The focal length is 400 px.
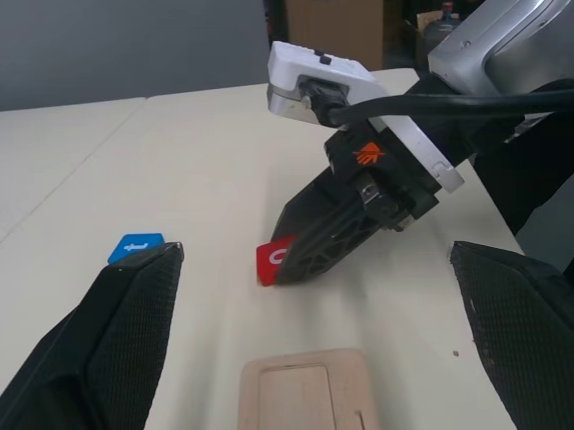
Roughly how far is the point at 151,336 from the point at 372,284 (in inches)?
7.62

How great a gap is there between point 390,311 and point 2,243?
0.346m

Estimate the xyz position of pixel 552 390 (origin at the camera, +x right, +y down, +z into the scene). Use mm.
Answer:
(45, 30, 66)

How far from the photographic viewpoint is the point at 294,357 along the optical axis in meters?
0.217

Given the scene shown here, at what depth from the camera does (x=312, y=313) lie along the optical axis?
0.242 metres

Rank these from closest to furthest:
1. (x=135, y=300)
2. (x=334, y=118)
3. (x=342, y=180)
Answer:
(x=135, y=300) → (x=334, y=118) → (x=342, y=180)

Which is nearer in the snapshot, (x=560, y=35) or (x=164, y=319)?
(x=164, y=319)

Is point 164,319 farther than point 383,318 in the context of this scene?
No

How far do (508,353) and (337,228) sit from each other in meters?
0.148

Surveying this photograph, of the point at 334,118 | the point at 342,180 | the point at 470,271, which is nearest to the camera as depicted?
the point at 470,271

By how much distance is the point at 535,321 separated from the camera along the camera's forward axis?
70mm

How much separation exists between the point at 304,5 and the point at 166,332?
3.340 ft

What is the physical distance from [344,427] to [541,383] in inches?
5.33

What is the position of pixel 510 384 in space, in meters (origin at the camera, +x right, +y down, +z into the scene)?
(0.044, 0.034, 0.077)

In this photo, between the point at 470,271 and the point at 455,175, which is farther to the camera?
the point at 455,175

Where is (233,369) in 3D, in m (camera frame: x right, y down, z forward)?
(-0.029, 0.086, 0.217)

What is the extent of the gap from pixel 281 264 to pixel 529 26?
7.02 inches

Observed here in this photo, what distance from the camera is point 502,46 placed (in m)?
0.183

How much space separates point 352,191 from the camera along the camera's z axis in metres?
0.217

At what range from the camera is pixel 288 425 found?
186 millimetres

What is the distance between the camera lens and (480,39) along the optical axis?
0.624 feet

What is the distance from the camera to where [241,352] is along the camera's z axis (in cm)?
22.6

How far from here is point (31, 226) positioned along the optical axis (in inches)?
14.71
